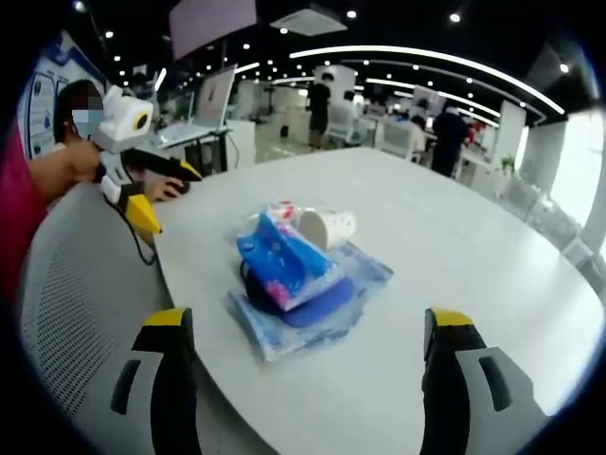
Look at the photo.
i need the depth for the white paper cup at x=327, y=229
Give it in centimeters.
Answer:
29.9
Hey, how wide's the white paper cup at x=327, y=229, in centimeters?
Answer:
5.8
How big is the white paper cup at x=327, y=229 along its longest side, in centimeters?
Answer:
9.7
